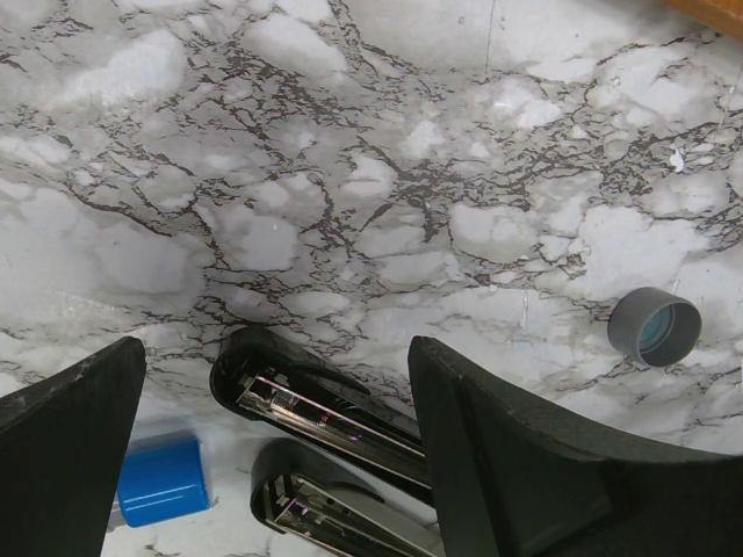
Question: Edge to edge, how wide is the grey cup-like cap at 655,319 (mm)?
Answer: 37

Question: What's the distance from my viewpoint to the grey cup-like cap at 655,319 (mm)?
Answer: 225

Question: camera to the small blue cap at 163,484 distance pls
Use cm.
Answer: 18.4

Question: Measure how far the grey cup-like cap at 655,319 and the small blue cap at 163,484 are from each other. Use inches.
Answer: 8.8

